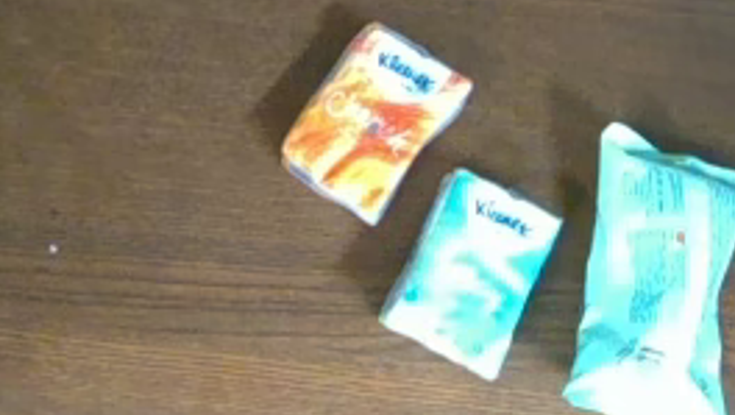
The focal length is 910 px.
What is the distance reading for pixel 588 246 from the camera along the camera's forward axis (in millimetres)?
423

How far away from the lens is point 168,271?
39.9cm

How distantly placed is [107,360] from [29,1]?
0.562 feet

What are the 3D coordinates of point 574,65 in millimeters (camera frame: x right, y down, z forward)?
(97, -68, 436)

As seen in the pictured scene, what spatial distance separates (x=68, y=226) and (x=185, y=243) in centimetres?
5.3

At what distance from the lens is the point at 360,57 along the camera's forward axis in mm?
400

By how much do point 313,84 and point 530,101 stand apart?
0.336ft

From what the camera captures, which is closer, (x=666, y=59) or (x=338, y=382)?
(x=338, y=382)

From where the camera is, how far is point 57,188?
0.399 m

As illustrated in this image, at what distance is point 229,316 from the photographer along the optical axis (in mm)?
400

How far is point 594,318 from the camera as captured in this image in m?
0.379

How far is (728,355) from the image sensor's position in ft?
1.387

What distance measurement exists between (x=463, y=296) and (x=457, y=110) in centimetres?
8.1

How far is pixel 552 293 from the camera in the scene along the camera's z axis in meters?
0.418

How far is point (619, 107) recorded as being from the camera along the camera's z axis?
435 millimetres

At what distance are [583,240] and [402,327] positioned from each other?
0.100 metres

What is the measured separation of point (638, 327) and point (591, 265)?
0.102 ft

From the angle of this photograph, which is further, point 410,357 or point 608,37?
point 608,37

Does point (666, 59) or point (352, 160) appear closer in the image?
point (352, 160)

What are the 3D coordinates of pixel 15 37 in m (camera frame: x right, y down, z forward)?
(-0.165, -0.079, 0.407)

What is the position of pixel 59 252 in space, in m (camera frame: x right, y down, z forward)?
(-0.138, 0.020, 0.395)
